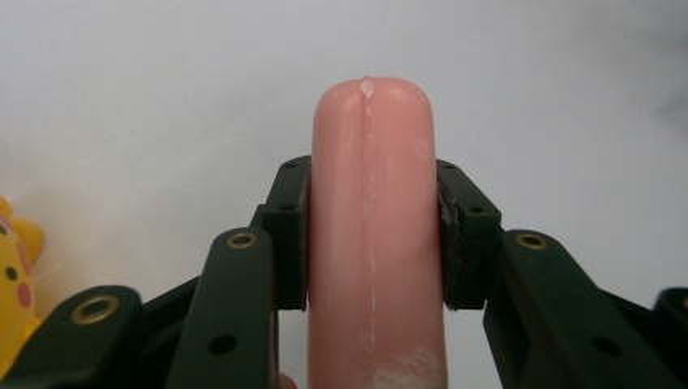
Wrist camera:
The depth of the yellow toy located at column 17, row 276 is 0.138 meters.
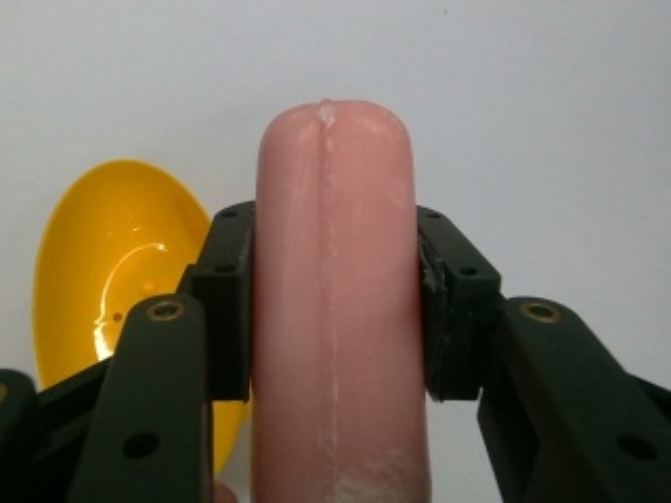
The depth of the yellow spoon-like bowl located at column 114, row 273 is 0.184 meters.
